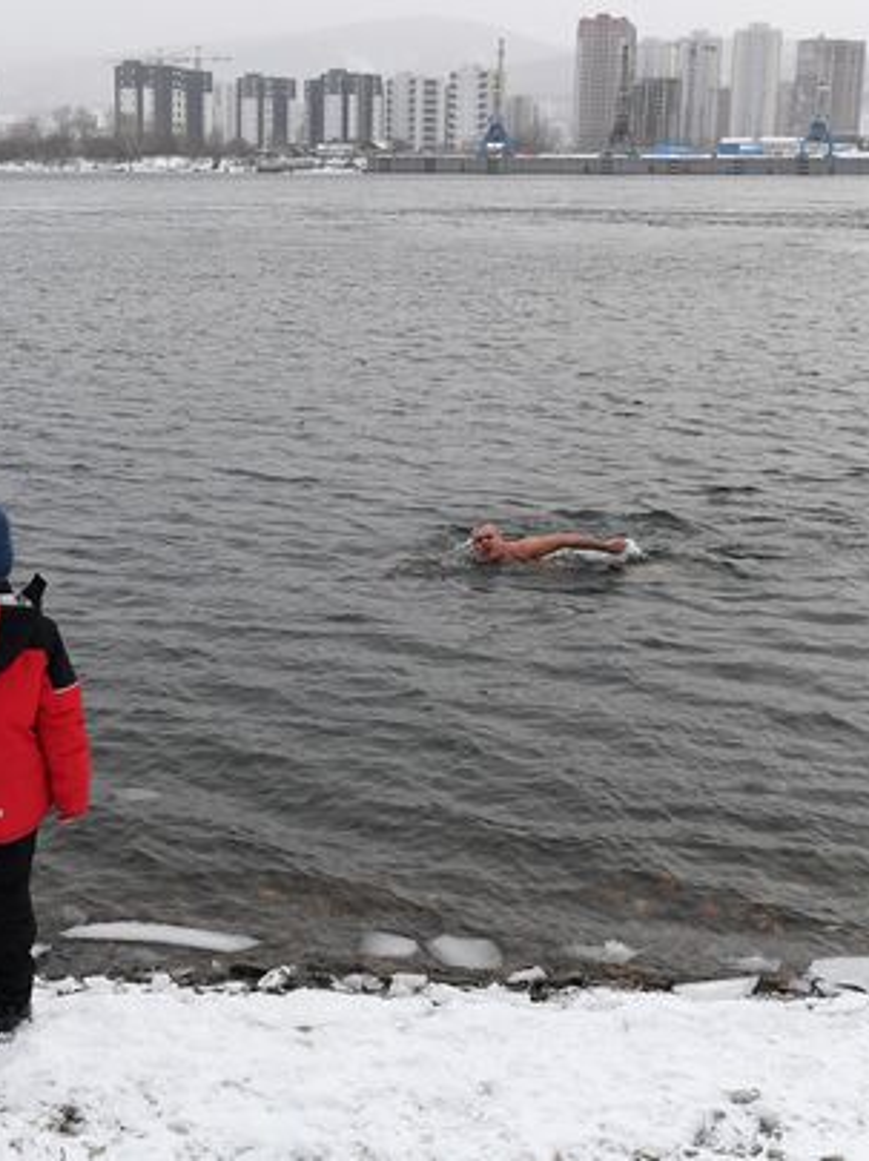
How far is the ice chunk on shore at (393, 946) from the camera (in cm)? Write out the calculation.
Opposite edges: (359, 942), (419, 952)
Physical size ≈ 36.1 cm
Apparent size = sqrt((419 - 359)^2 + (952 - 942)^2) = 61 px
Focal length ≈ 1500 px
Distance from the camera = focal length * physical size / apparent size = 1500 * 36.1 / 61 = 887.7 cm
